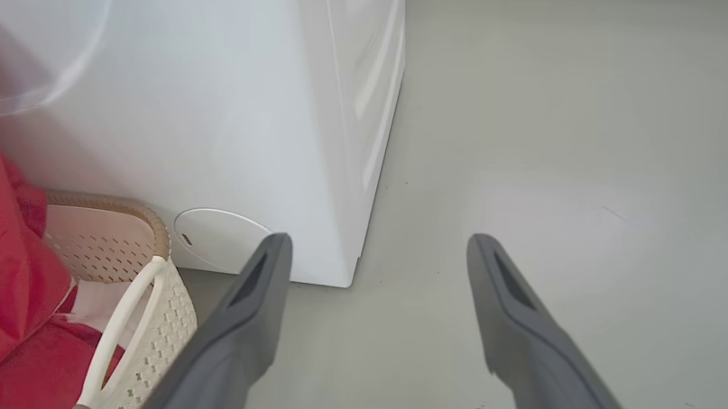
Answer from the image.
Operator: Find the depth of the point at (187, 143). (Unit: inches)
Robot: 12.9 in
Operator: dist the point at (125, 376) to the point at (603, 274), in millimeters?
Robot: 453 mm
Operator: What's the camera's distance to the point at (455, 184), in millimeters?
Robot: 578 mm
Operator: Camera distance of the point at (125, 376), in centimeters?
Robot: 30.2 cm
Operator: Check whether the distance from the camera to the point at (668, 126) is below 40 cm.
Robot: No
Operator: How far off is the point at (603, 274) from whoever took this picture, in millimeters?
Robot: 471 mm
